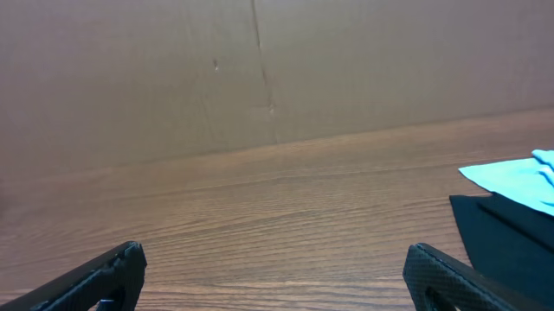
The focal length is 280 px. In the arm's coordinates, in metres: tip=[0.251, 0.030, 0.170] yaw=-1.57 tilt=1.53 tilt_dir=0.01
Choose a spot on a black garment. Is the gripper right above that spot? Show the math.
Black garment: pixel (501, 238)
Where the gripper would land: below the picture
Gap right in the picture ≈ 0.208 m
Gap up in the picture ≈ 0.156 m
Picture right, in the arm's axes = (cos(yaw), sin(yaw)) = (cos(-1.57), sin(-1.57)) = (0.001, -1.000)
Picture up, in the arm's axes = (-sin(yaw), cos(yaw)) = (1.000, 0.001)
Move = gap right × picture right + gap up × picture up = 0.208 × (0.001, -1.000) + 0.156 × (1.000, 0.001) = (0.156, -0.208) m
Target = tip + move = (0.251, 0.030) + (0.156, -0.208) = (0.407, -0.178) m
Distance to move = √(0.156² + (-0.208)²) = 0.260 m
Lined up (within 0.02 m)? 0.260 ≥ 0.02, so no
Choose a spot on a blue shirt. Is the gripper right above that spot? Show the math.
Blue shirt: pixel (515, 176)
Where the gripper would land: below the picture
Gap right in the picture ≈ 0.295 m
Gap up in the picture ≈ 0.257 m
Picture right, in the arm's axes = (cos(yaw), sin(yaw)) = (cos(-1.57), sin(-1.57)) = (0.001, -1.000)
Picture up, in the arm's axes = (-sin(yaw), cos(yaw)) = (1.000, 0.001)
Move = gap right × picture right + gap up × picture up = 0.295 × (0.001, -1.000) + 0.257 × (1.000, 0.001) = (0.257, -0.295) m
Target = tip + move = (0.251, 0.030) + (0.257, -0.295) = (0.508, -0.265) m
Distance to move = √(0.257² + (-0.295)²) = 0.391 m
Lined up (within 0.02 m)? 0.391 ≥ 0.02, so no
